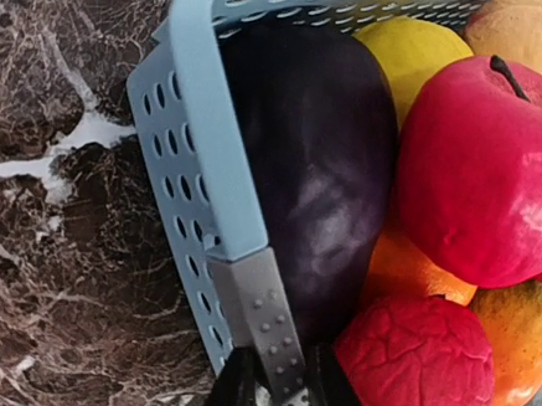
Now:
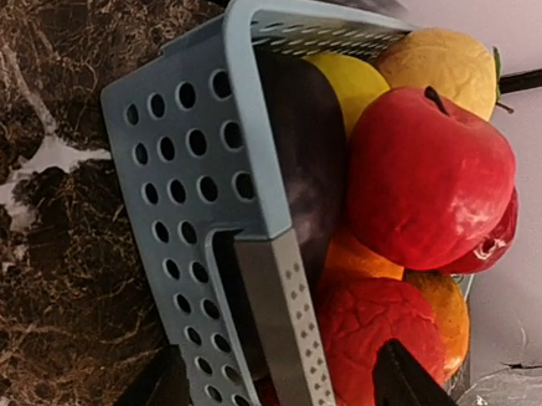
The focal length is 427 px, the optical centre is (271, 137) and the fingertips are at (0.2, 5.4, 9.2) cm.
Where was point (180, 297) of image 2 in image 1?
[202, 295]
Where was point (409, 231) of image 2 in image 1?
[460, 244]
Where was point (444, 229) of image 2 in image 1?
[502, 245]
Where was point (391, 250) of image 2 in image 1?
[445, 263]
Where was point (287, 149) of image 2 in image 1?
[297, 144]
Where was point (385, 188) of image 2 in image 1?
[428, 188]
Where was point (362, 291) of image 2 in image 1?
[402, 315]
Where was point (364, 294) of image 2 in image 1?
[402, 320]
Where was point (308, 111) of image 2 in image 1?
[328, 97]
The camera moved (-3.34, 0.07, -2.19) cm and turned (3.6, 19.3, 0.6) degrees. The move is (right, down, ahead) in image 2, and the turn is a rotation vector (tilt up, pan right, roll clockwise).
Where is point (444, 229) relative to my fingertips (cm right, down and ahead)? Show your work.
Match in image 1: (502, 245)
Lens distortion: too large to triangulate
Depth by eye ≈ 14.3 cm
Right of the camera ≈ 6.2 cm
Down from the camera ≈ 3.3 cm
From the fingertips = (right, down, depth) - fingertips = (6.2, 3.3, 14.3) - (0.2, 5.4, 9.2) = (6.0, -2.1, 5.1) cm
Would closing now pinch that exact spot? no
